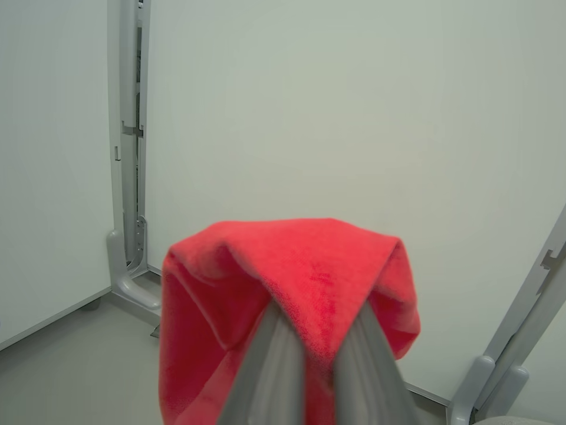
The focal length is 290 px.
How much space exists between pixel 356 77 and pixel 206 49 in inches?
13.86

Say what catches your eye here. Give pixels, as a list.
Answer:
- red cloth (298, 277)

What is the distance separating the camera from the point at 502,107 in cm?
46.4

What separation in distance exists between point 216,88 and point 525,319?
32.57 inches

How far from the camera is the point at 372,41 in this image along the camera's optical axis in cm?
52.1

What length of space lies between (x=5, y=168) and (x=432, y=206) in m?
0.790

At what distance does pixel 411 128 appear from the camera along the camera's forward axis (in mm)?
533

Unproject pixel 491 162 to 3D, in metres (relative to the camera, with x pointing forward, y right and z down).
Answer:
(0.492, 0.379, -0.091)

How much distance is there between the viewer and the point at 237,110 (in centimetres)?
67.5

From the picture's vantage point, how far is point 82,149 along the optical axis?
640mm

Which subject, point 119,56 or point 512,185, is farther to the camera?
point 119,56

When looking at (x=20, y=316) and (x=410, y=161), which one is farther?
(x=20, y=316)

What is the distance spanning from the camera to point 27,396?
0.606m

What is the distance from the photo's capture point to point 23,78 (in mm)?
510

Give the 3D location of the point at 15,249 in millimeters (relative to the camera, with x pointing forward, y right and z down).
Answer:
(585, -518, 71)

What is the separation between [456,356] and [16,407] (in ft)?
2.994

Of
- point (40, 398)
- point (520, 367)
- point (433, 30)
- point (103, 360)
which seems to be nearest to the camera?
point (433, 30)

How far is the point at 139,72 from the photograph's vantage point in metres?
0.743
